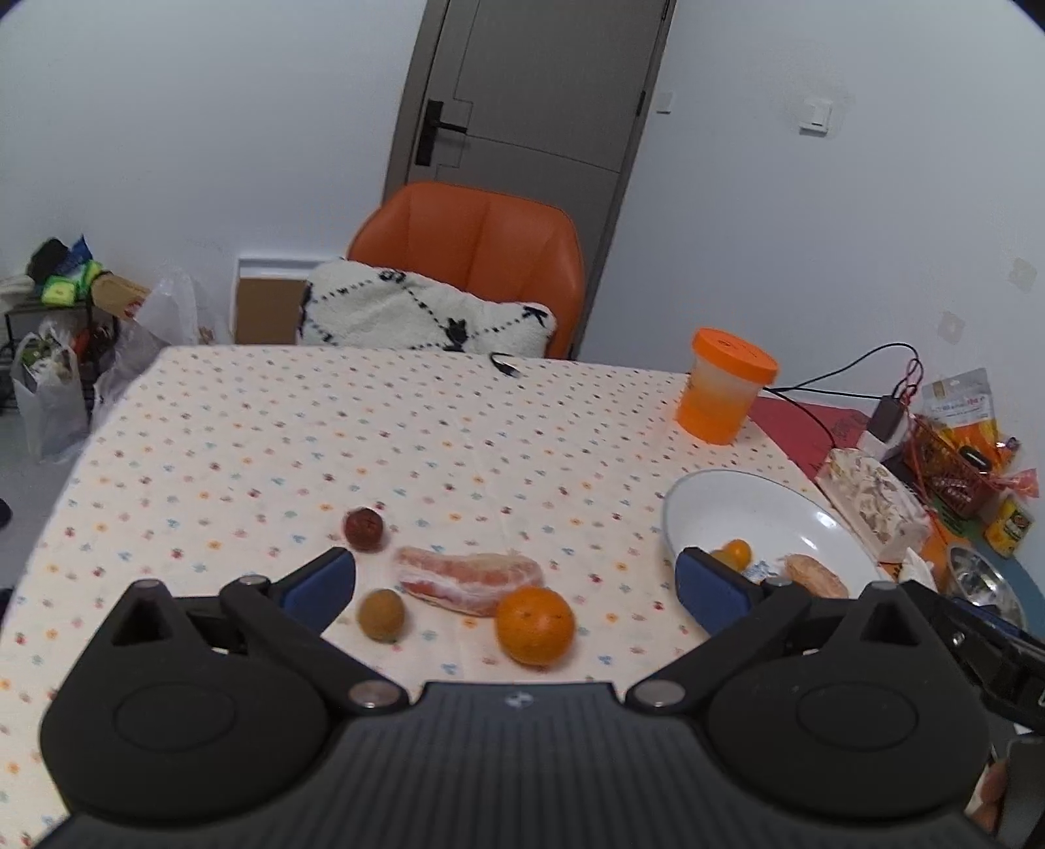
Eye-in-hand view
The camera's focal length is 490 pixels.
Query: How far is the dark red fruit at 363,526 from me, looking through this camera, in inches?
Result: The camera is 10.7 inches from the dark red fruit at 363,526.
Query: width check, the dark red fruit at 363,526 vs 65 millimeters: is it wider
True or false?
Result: false
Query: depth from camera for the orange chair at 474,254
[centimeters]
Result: The orange chair at 474,254 sits about 93.7 centimeters away.
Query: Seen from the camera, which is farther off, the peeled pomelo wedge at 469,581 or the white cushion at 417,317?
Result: Probably the white cushion.
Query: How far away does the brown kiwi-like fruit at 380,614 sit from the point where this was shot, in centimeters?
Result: 22.5 centimeters or so.
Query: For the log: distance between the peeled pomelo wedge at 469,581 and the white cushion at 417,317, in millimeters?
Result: It comes to 659 millimeters.
